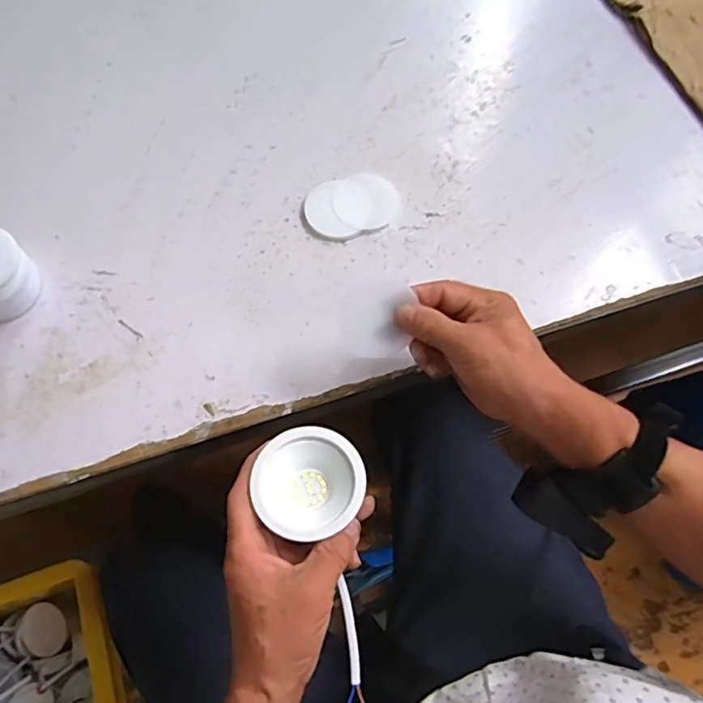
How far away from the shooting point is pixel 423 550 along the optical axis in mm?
546

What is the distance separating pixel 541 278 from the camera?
482mm

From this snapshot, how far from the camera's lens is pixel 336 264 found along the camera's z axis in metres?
0.481

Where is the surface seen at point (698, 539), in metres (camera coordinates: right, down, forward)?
(0.217, 0.118, 0.344)

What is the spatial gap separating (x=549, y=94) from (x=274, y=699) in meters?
0.574

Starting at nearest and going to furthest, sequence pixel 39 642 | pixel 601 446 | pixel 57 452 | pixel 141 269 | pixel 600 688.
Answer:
pixel 600 688 → pixel 601 446 → pixel 57 452 → pixel 141 269 → pixel 39 642

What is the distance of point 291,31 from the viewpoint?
585 mm

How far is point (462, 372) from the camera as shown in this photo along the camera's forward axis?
0.365 m

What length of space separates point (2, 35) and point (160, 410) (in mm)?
447

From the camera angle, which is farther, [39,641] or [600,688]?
[39,641]

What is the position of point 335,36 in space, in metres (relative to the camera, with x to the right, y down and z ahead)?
(-0.017, -0.333, 0.581)

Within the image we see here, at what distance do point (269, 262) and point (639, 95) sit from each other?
1.375 feet

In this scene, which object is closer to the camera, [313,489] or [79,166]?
[313,489]

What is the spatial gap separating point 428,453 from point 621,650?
23.5 cm

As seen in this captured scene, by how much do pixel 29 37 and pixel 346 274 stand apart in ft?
1.404

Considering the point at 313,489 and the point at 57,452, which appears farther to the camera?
the point at 57,452

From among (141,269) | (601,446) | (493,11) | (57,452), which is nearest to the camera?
(601,446)

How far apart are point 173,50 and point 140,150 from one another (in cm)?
12.9

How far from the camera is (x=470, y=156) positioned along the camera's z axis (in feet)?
1.727

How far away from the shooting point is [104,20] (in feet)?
1.926

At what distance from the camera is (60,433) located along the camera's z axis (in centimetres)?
41.9

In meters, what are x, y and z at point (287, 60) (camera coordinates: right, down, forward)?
(-0.065, -0.300, 0.566)

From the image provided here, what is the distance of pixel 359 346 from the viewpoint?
0.450 metres
